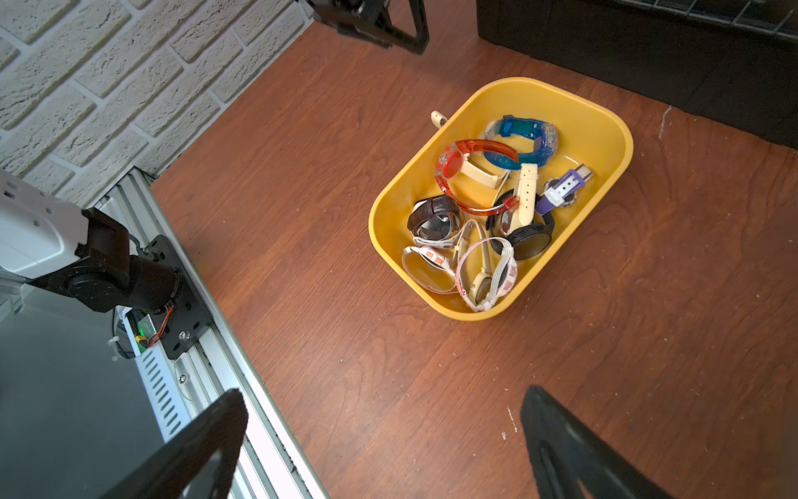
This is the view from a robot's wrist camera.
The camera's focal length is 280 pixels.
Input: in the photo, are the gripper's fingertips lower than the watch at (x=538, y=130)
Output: yes
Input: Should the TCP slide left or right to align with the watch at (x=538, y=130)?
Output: right
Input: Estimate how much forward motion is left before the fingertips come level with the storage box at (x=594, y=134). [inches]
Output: 9.6in
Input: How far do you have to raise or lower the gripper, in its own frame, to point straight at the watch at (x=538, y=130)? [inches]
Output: up by 2.2in
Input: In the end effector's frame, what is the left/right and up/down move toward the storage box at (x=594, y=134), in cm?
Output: right by 21.0cm, then up by 5.6cm
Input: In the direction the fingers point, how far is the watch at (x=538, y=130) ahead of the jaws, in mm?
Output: 280mm
